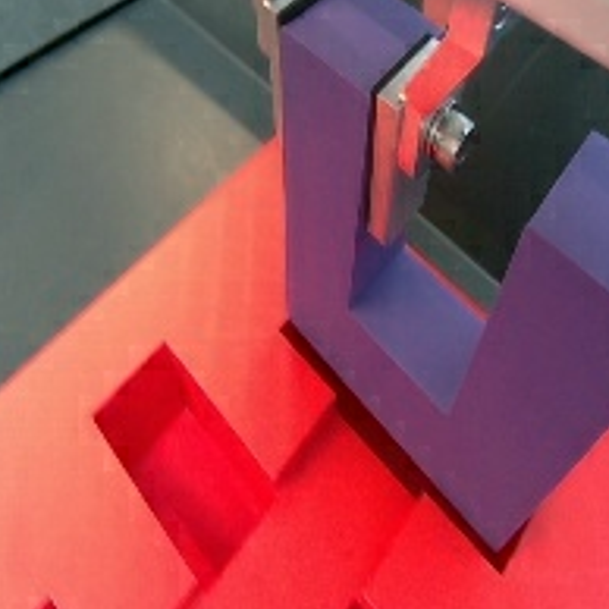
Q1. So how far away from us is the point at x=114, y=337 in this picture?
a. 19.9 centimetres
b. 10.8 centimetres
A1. a

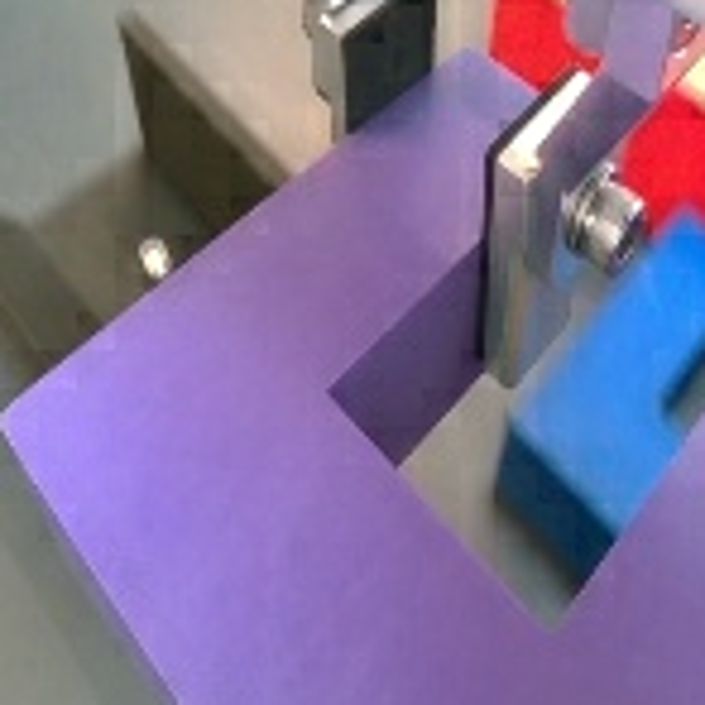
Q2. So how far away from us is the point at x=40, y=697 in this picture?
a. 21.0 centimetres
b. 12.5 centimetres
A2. a

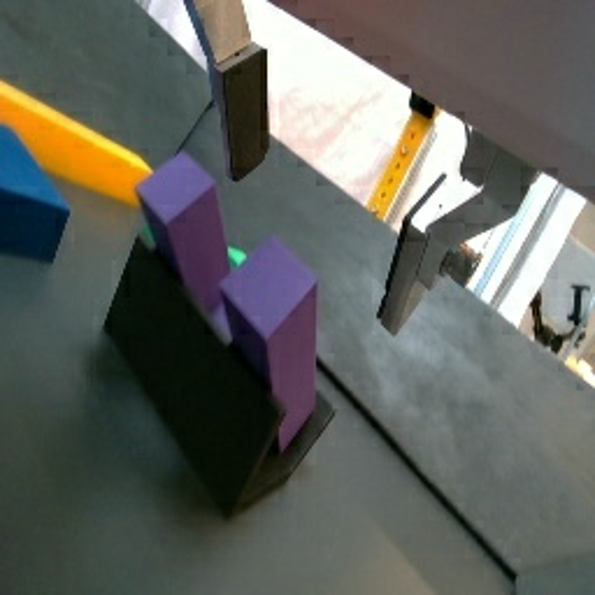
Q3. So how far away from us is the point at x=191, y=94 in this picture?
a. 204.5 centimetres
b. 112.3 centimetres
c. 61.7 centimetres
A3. c

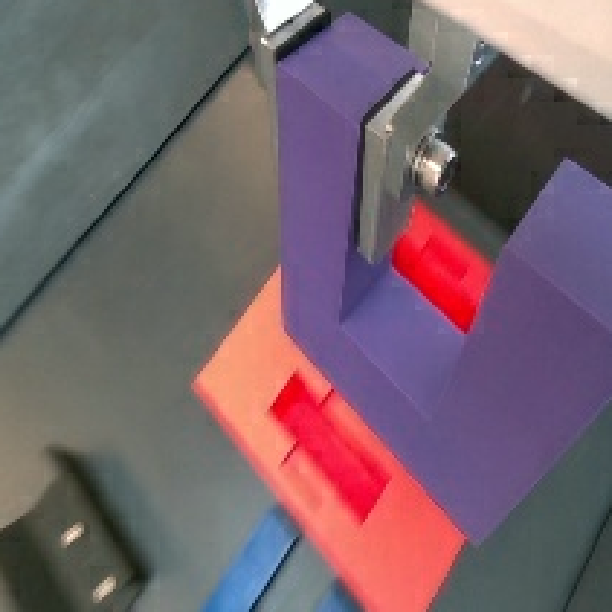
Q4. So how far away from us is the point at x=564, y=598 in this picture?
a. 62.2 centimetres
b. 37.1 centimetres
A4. b

